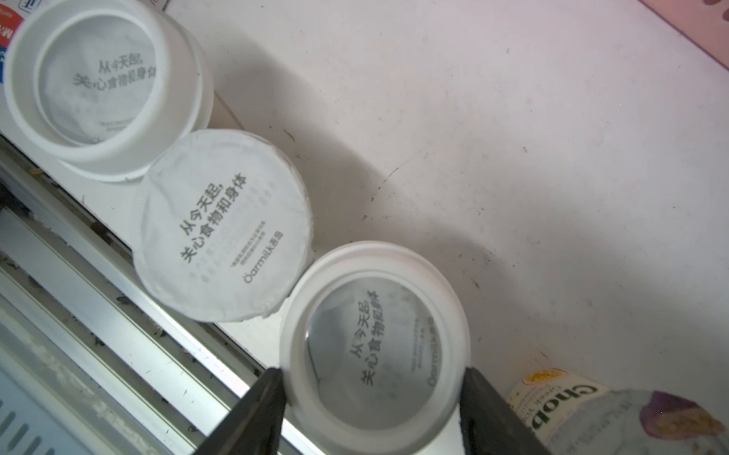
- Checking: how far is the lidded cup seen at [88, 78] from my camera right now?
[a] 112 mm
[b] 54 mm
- [a] 112 mm
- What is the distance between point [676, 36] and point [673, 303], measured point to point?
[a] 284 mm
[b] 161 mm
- [b] 161 mm
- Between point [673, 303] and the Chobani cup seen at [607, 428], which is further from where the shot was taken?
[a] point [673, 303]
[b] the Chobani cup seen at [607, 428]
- [a] point [673, 303]
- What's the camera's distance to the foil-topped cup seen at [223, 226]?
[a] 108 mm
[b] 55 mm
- [a] 108 mm
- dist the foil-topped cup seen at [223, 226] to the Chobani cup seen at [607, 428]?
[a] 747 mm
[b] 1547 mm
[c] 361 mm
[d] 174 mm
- [d] 174 mm
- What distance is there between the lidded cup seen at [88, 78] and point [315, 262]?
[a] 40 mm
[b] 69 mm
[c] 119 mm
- [c] 119 mm
